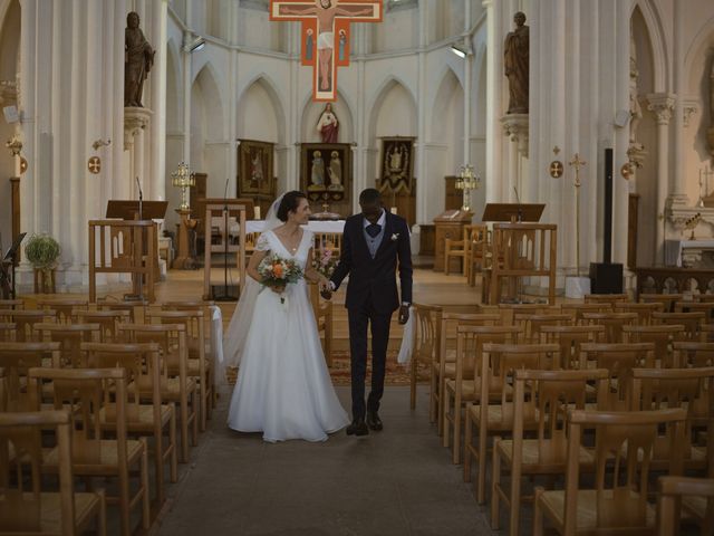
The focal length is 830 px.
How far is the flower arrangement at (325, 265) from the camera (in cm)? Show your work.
Endpoints: (327, 249), (327, 278)
Real size ≈ 23.9 cm
Apparent size = 278 - 249 = 29 px
Distance from the camera = focal length · real size / apparent size = 830 · 23.9 / 29 = 684.0 cm
